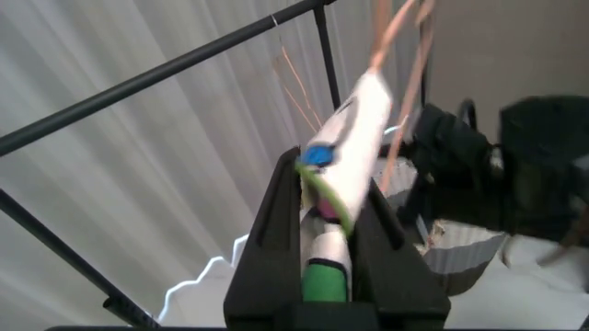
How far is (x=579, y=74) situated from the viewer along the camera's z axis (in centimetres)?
123.9

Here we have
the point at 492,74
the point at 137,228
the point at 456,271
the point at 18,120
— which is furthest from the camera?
the point at 492,74

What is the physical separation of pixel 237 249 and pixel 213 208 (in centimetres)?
29.9

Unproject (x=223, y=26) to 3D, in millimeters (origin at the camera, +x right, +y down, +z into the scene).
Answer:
(-259, -527, 1113)

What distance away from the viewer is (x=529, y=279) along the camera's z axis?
1131mm

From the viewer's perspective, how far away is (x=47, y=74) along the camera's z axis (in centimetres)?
87.1

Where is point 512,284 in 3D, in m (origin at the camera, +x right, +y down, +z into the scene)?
(0.841, 0.451, 1.134)

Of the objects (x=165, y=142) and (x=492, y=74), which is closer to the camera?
(x=165, y=142)

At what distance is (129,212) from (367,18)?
1408 mm

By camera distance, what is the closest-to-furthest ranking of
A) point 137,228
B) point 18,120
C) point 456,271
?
1. point 18,120
2. point 456,271
3. point 137,228

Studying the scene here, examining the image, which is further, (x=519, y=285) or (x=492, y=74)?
(x=492, y=74)

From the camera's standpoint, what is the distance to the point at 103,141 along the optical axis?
3.412ft

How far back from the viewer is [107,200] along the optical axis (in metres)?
1.129

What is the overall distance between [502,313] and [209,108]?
1351 millimetres

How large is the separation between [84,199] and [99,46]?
54.0cm

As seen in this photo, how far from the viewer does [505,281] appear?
1144mm

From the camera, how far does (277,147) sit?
1498mm

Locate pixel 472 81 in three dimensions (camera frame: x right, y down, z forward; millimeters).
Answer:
(953, -454, 1569)

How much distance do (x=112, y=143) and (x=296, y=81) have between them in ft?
2.656

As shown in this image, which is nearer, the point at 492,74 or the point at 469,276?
the point at 469,276

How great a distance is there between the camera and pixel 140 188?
1.186 metres

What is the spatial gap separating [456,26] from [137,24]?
4.775ft

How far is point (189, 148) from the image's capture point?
4.086 ft
